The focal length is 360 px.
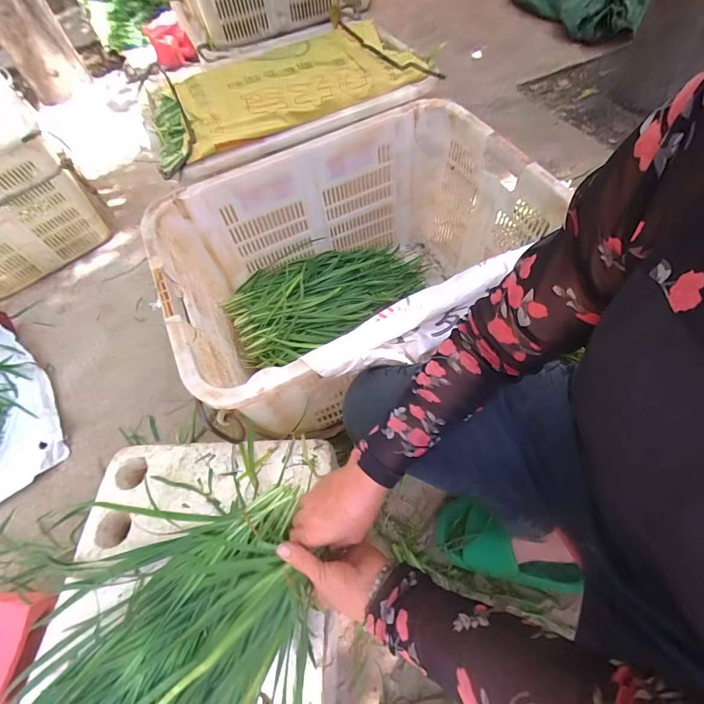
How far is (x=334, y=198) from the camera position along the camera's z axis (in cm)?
85.4

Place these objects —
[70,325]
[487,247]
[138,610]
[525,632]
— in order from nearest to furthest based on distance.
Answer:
[525,632], [138,610], [487,247], [70,325]

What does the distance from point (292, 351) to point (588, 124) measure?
142.4 cm

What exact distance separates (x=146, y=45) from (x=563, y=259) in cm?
207.3

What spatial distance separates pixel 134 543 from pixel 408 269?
833 mm

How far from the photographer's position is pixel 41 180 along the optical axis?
2.993 feet

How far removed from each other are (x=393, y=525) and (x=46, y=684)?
0.522 meters

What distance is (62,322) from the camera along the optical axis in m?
1.011

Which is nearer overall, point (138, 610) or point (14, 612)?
point (138, 610)

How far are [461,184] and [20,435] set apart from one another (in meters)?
1.148

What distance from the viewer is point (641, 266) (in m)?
0.200

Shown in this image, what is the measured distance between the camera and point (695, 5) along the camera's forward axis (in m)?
1.043

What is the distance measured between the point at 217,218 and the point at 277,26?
68.7 cm

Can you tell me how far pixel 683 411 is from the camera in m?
0.192

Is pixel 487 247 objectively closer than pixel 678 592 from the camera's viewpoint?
No

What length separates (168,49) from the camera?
1524 millimetres

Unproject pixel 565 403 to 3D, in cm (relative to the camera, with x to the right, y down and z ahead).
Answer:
(24.9, 6.0, 42.4)

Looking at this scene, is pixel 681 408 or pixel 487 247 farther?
pixel 487 247

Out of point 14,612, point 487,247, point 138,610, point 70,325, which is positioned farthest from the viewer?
point 70,325

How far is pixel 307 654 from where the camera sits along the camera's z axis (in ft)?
1.429

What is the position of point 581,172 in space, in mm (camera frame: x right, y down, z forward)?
(741, -578, 1172)

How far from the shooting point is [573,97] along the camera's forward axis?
1.442 metres

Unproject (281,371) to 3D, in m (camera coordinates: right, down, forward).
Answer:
(-0.094, 0.026, 0.485)
